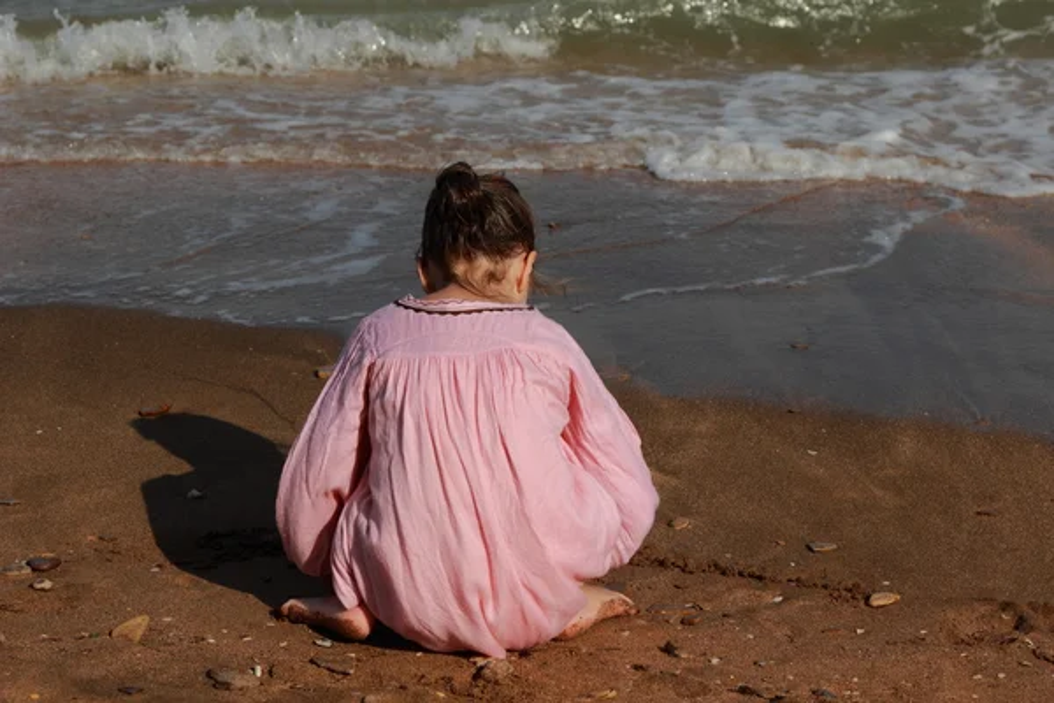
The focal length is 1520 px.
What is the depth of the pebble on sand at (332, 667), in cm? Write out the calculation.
Edges: (309, 660), (354, 670)
Real size ≈ 9.5 cm
Size in pixels = √((354 - 309)² + (670 - 660)²) = 46 px
Distance = focal length · real size / size in pixels = 1520 · 9.5 / 46 = 313.9 cm
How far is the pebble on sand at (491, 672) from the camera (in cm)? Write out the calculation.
Edges: (475, 671), (513, 671)
Real size ≈ 7.9 cm
Size in pixels = 513 - 475 = 38 px
Distance = focal length · real size / size in pixels = 1520 · 7.9 / 38 = 316.0 cm
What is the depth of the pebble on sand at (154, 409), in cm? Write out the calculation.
Edges: (137, 414), (172, 407)
Real size ≈ 10.7 cm
Size in pixels = √((172 - 137)² + (414 - 407)²) = 36 px
Distance = focal length · real size / size in pixels = 1520 · 10.7 / 36 = 451.8 cm
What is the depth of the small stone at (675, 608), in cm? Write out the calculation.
Edges: (643, 610), (700, 608)
Real size ≈ 13.2 cm
Size in pixels = √((700 - 643)² + (610 - 608)²) = 57 px
Distance = focal length · real size / size in pixels = 1520 · 13.2 / 57 = 352.0 cm
